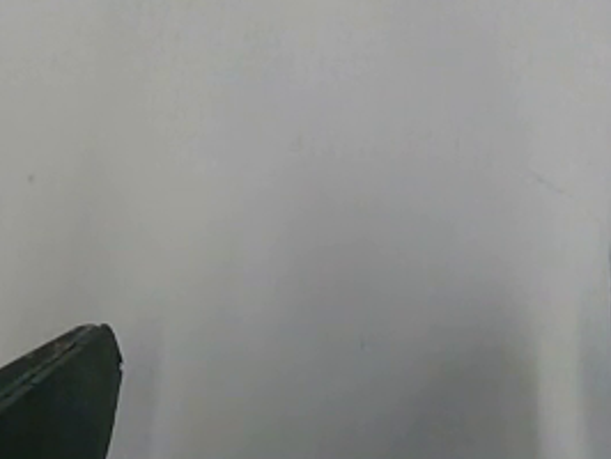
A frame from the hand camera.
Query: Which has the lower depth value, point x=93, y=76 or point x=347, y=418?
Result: point x=347, y=418
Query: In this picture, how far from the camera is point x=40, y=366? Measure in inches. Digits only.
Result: 4.9
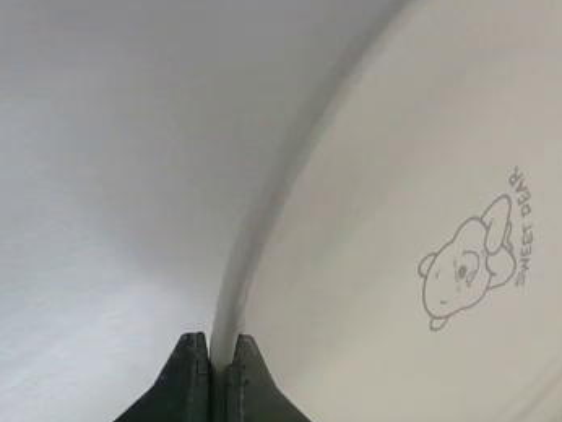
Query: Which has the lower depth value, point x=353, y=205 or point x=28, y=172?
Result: point x=353, y=205
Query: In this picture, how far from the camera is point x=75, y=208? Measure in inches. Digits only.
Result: 8.2
